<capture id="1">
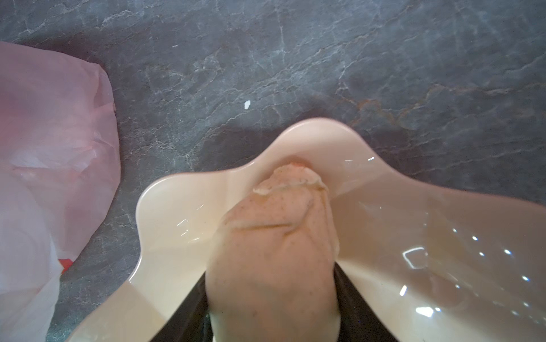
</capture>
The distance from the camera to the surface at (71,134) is 17 cm.
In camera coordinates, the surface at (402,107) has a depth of 14 cm.
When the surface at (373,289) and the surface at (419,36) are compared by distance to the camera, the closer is the surface at (373,289).
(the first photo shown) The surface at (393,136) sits 14 cm from the camera.
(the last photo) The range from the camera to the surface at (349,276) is 13 cm.
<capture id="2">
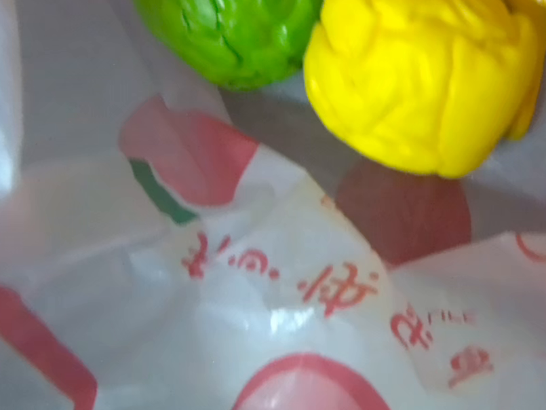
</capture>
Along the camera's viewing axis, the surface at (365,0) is 12 cm out.
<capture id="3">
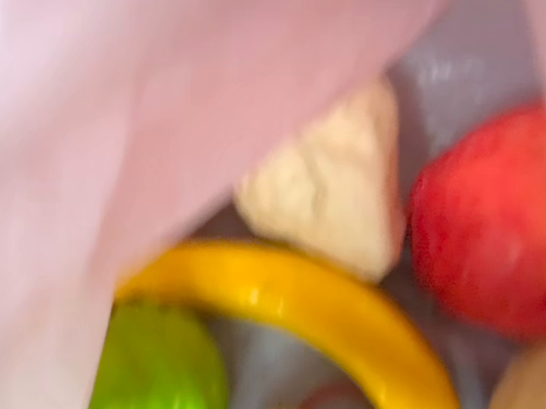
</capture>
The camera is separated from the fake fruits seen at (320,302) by 18 cm.
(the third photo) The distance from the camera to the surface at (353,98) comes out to 17 cm.
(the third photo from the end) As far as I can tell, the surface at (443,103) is 14 cm from the camera.
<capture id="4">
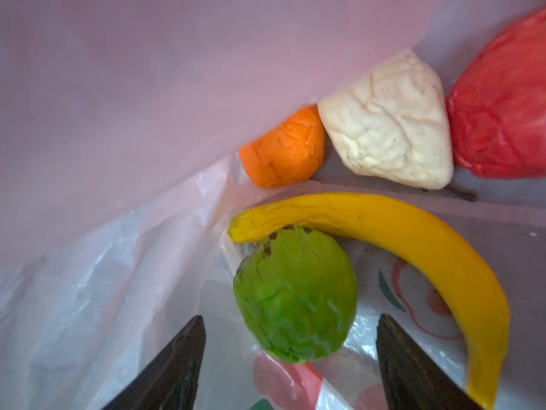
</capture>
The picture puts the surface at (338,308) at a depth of 11 cm.
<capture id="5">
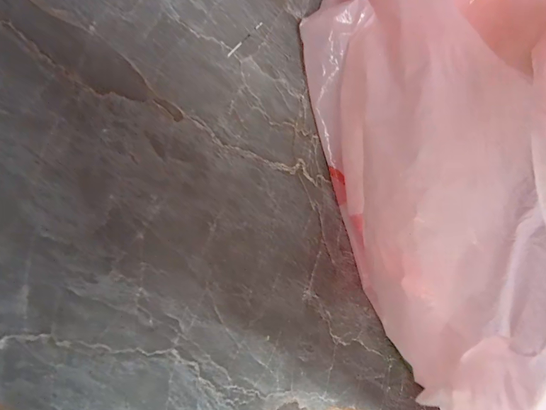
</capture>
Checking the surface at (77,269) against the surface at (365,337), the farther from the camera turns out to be the surface at (365,337).
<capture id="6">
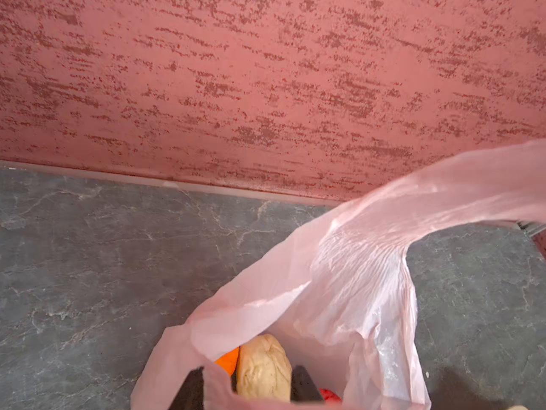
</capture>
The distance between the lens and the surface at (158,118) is 40 cm.
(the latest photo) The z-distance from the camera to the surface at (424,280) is 55 cm.
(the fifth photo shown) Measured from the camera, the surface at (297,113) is 22 cm away.
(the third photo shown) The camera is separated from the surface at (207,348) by 17 cm.
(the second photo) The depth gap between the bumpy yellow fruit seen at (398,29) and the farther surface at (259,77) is 5 cm.
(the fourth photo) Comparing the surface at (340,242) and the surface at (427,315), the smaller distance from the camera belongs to the surface at (427,315).
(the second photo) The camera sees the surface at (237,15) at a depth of 14 cm.
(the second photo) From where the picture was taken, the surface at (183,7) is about 15 cm away.
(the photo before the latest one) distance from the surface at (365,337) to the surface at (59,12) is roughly 17 cm
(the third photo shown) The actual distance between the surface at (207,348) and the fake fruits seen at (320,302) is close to 4 cm.
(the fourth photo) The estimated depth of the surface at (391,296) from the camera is 14 cm.
